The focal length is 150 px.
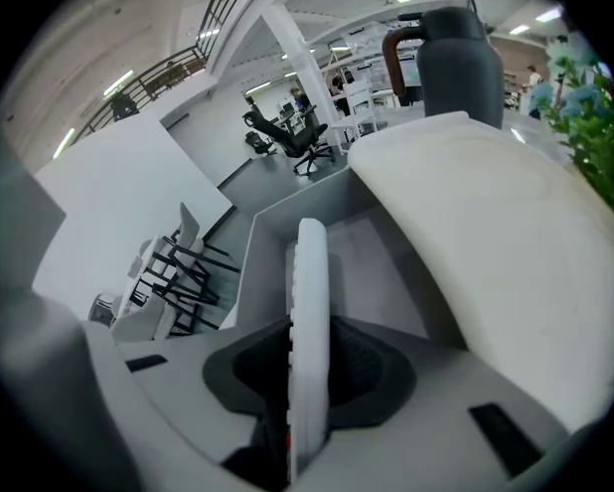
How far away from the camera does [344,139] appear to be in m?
2.26

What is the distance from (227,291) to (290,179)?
181.6 centimetres

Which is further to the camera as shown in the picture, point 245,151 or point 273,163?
point 245,151

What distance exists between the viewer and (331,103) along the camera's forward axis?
66.28 inches

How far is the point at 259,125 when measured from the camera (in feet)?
4.46

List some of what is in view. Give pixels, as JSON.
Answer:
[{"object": "white remote control", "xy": [308, 325]}, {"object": "white container", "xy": [487, 216]}]

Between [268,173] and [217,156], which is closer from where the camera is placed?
[268,173]

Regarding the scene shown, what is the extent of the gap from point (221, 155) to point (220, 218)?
10.322 ft

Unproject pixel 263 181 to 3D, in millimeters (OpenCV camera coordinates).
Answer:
(-835, -1240, 2697)

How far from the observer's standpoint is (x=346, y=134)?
2.18 metres

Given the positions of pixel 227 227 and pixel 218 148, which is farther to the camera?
pixel 218 148

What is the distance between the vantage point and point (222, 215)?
2.32 m

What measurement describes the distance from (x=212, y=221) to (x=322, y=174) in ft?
6.18

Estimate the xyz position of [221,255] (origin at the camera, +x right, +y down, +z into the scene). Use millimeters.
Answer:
(-1120, 133, 1811)

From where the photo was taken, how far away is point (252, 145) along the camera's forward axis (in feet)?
13.91

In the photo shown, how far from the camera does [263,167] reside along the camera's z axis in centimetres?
333.6

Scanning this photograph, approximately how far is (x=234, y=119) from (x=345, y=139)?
3.98m

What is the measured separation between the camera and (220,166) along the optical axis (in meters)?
4.06
